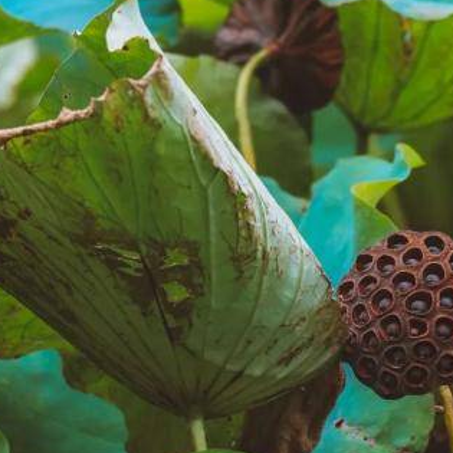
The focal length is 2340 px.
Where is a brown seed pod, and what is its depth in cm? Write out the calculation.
Position in the image: (414, 312)
Opposite edges: (390, 397), (436, 232)
Apparent size = √((436 − 390)² + (397 − 232)²) = 171 px
Actual size ≈ 9.6 cm
Depth = focal length × actual size / apparent size = 2340 × 9.6 / 171 = 131.4 cm
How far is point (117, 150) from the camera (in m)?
1.267
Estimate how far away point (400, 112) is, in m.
1.603
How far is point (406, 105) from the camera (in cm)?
159.2
